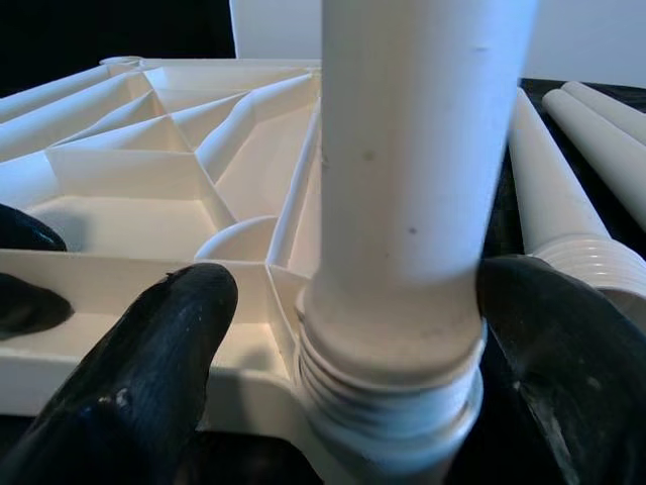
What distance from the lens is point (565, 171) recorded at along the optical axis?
0.245 m

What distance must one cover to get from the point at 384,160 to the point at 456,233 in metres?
0.018

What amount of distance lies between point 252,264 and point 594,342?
3.79 inches

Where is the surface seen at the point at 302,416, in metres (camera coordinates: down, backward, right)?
(0.045, -0.102, -0.005)

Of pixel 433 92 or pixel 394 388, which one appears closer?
pixel 433 92

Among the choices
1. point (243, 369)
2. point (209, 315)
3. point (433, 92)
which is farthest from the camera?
point (243, 369)

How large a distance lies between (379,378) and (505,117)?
0.178ft

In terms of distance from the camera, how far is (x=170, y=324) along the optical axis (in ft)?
0.228

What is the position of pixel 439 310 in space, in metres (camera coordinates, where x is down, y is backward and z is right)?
(0.014, -0.079, 0.023)

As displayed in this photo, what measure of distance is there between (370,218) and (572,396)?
42mm

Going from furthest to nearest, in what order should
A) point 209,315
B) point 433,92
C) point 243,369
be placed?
1. point 243,369
2. point 209,315
3. point 433,92

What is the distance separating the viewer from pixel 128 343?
6.4 centimetres

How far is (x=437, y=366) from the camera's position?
0.269 feet

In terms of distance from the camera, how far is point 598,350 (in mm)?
62

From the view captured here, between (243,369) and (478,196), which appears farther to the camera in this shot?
(243,369)

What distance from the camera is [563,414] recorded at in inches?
2.55

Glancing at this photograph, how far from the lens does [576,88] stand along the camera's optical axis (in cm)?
45.4

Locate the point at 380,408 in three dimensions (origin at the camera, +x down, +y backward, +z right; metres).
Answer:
(0.037, -0.087, 0.012)

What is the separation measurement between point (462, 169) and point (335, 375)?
50 millimetres

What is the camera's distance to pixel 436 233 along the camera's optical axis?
0.231ft

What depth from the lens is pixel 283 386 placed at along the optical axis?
0.348 feet

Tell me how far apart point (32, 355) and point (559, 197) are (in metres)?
0.235
